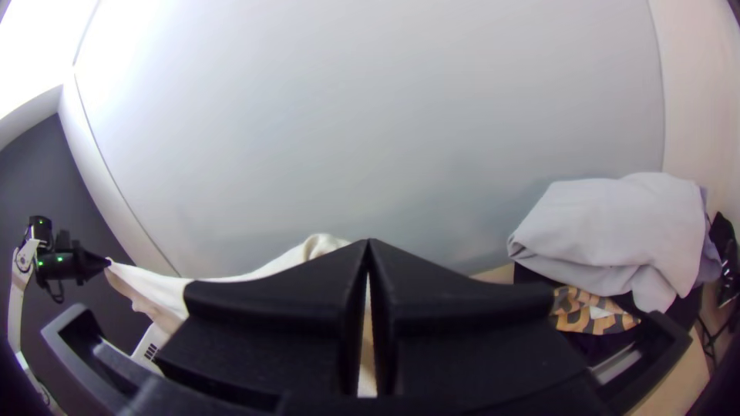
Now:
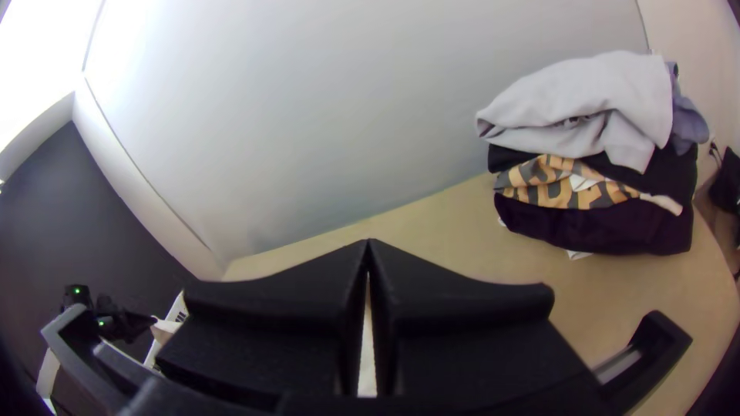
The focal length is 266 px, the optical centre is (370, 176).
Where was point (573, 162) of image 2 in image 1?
[600, 298]
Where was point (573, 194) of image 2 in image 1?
[590, 321]
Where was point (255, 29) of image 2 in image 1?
[259, 72]
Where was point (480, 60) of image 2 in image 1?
[507, 147]
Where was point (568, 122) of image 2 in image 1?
[608, 267]
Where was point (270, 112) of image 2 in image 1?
[264, 170]
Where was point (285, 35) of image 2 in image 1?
[293, 87]
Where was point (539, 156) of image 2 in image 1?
[569, 289]
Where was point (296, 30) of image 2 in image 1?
[307, 83]
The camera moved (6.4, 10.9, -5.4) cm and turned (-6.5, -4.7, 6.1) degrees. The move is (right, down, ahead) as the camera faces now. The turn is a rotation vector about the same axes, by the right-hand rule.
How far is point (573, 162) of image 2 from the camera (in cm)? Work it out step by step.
In image 1: (600, 298)
Lens distortion: too large to triangulate
Depth: about 24.4 cm
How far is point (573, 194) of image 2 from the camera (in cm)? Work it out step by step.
In image 1: (590, 321)
Lens distortion: too large to triangulate
Depth: about 25.8 cm
